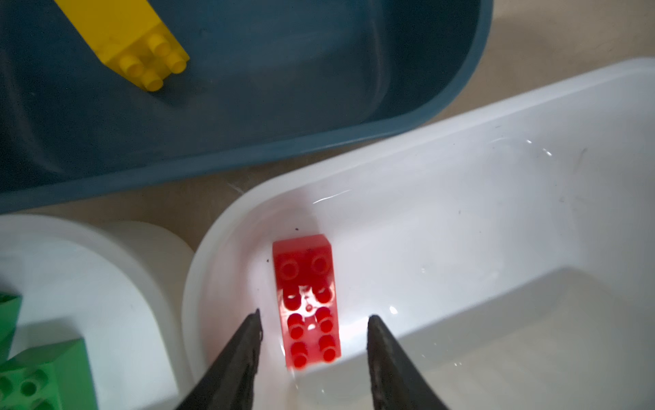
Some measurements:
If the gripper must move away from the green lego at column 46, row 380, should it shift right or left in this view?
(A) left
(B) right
B
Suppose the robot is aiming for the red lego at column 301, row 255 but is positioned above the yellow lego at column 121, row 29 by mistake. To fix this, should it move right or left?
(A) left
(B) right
B
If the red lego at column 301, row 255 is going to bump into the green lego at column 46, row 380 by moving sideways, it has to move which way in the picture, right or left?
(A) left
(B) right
A
